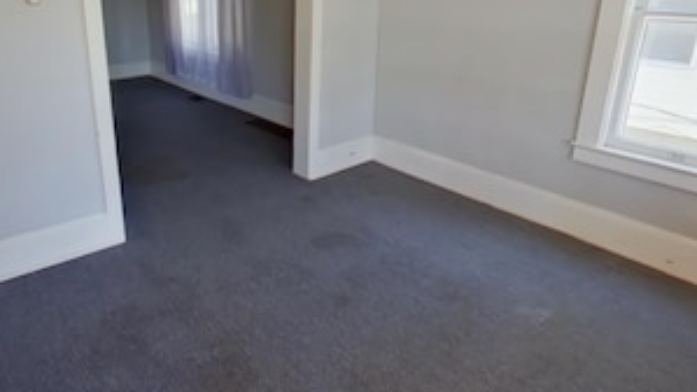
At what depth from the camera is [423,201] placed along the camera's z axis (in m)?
3.60

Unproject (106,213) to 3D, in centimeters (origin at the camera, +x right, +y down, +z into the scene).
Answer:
(-135, 9, 272)

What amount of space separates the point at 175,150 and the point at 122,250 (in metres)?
1.60

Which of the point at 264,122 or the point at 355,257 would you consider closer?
the point at 355,257

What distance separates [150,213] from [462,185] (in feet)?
6.78

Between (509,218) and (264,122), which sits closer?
(509,218)

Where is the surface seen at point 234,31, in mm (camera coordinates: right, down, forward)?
(-1150, -1628, 4851)

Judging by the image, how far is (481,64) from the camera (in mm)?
3345

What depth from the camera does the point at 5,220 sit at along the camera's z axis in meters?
2.36

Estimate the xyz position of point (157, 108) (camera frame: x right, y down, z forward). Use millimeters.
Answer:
(-2090, -946, 5282)

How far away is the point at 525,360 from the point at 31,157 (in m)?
2.37

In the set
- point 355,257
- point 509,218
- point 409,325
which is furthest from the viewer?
point 509,218

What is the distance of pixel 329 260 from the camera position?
2.89 metres

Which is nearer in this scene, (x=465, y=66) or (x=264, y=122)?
(x=465, y=66)

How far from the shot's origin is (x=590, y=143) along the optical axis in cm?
308

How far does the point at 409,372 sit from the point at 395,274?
666mm

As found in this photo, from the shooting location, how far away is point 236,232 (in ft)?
10.1

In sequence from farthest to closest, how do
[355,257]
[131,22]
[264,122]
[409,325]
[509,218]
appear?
[131,22] > [264,122] > [509,218] > [355,257] > [409,325]

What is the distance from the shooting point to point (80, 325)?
7.30 ft

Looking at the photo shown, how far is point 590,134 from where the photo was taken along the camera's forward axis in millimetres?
3064

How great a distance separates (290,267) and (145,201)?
1196 millimetres

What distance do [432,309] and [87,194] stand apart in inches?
71.7

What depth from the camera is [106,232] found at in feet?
9.03
